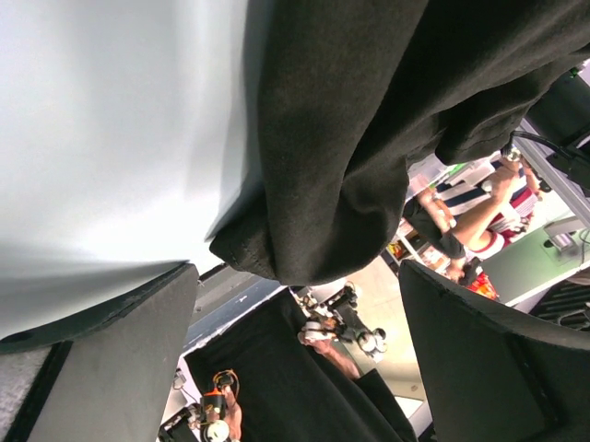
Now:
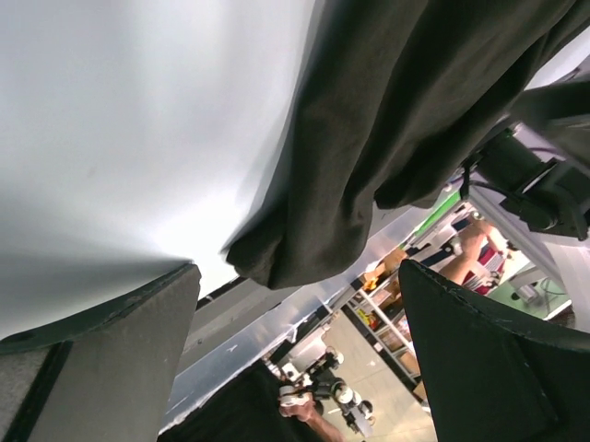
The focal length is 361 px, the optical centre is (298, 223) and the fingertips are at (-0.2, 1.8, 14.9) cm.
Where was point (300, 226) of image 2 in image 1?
[283, 235]
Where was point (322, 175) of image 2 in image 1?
[299, 181]
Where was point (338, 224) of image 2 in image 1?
[344, 216]
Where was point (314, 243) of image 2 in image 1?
[311, 246]
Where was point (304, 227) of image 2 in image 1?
[290, 236]
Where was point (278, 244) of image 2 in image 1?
[263, 239]
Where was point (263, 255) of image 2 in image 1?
[244, 250]
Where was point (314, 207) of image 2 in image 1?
[299, 214]
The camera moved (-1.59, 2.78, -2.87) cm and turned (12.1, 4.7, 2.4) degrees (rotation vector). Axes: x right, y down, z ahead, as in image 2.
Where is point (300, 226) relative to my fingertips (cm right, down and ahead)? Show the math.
Match in image 1: (283, 235)
Lens distortion: small
Corrected for the turn = (283, 235) rotated by (-12.1, -4.7, -2.4) degrees = (254, 315)
Parallax in y = 315 - 226 = 89 px
Pixels from centre = 315 - 223 = 92 px
Depth = (focal length * move down - pixels from centre * move ahead) / parallax = (361 * 2.78 - 92 * (-2.87)) / 89 = (1003.58 - (-264.04)) / 89 = 1267.62 / 89 = 14.2 cm
Right of the camera = (x - centre x) * depth / focal length = (300 - 298) * 14.2 / 361 = 0.1 cm
Down from the camera = (y - centre y) * depth / focal length = (226 - 223) * 14.2 / 361 = 0.1 cm
Offset = (right, down, depth) - fingertips = (0.1, 0.1, 14.2) - (-0.2, 1.8, 14.9) = (0.3, -1.7, -0.7) cm
If I closed now, would that point be between the fingertips? maybe
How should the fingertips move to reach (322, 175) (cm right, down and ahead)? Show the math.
Match in image 1: (299, 181)
Lens distortion: small
Corrected for the turn = (299, 181) rotated by (-12.1, -4.7, -2.4) degrees = (269, 258)
Parallax in y = 258 - 175 = 83 px
Pixels from centre = 258 - 223 = 35 px
Depth = (focal length * move down - pixels from centre * move ahead) / parallax = (361 * 2.78 - 35 * (-2.87)) / 83 = (1003.58 - (-100.45)) / 83 = 1104.03 / 83 = 13.3 cm
Right of the camera = (x - centre x) * depth / focal length = (322 - 298) * 13.3 / 361 = 0.9 cm
Down from the camera = (y - centre y) * depth / focal length = (175 - 223) * 13.3 / 361 = -1.8 cm
Offset = (right, down, depth) - fingertips = (0.9, -1.8, 13.3) - (-0.2, 1.8, 14.9) = (1.1, -3.6, -1.6) cm
If I closed now, would that point be between the fingertips? no
